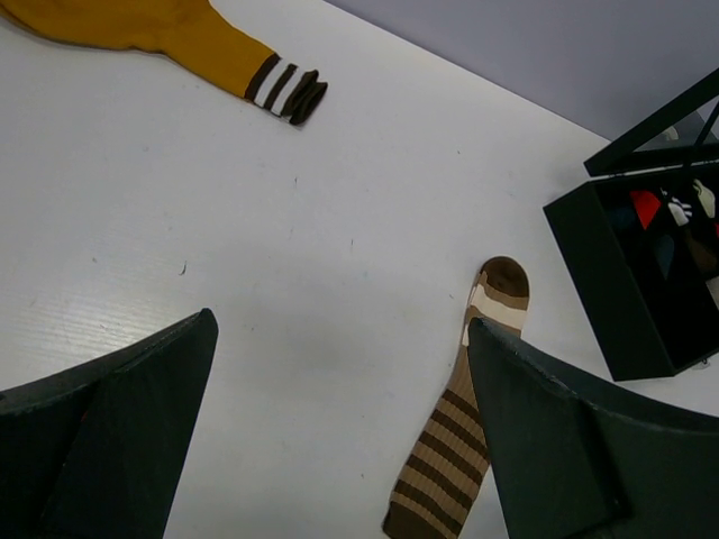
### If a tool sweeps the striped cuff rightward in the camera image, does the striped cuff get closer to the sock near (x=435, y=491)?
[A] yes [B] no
A

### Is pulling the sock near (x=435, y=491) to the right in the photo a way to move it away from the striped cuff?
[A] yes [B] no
A

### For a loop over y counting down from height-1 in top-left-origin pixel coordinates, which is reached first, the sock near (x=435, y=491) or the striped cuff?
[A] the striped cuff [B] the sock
B

